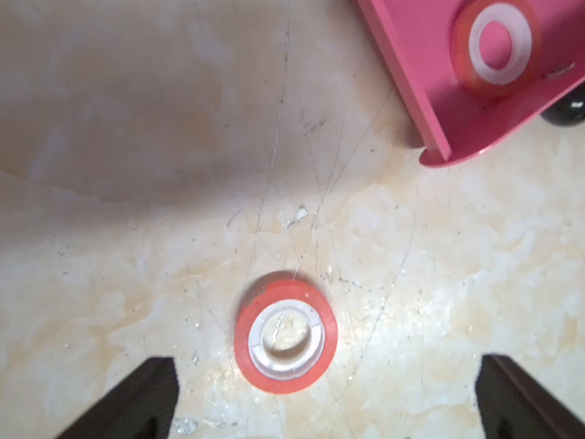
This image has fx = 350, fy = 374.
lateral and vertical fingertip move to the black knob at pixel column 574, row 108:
132 mm right; 36 mm up
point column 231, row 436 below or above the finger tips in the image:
below
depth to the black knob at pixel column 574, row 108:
182 mm
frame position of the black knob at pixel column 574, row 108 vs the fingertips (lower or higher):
higher
